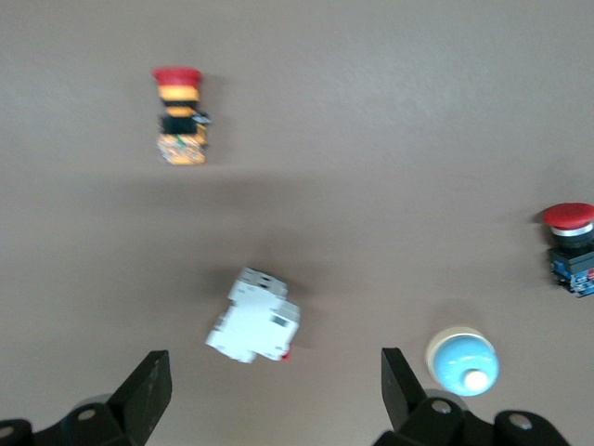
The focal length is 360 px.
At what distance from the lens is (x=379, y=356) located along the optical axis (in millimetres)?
370

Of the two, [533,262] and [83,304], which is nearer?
[533,262]

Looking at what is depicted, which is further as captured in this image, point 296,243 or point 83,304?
point 83,304

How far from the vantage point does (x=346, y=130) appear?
12.54 inches

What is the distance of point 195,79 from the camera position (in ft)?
0.969

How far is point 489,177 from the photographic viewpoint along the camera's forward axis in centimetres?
32.3

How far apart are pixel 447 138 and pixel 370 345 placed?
0.214 metres

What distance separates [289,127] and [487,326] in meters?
0.276

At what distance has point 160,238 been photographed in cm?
35.0

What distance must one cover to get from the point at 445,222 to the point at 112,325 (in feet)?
1.154

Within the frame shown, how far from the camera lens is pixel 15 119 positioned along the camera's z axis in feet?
1.078

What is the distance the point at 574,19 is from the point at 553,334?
0.936 ft

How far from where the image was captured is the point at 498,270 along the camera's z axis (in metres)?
0.343

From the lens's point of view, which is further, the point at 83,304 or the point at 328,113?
the point at 83,304

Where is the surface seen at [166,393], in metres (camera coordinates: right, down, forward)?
(-0.054, 0.069, 0.146)

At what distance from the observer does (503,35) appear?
0.969 feet

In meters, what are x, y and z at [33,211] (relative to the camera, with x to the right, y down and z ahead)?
(-0.260, -0.013, 0.348)
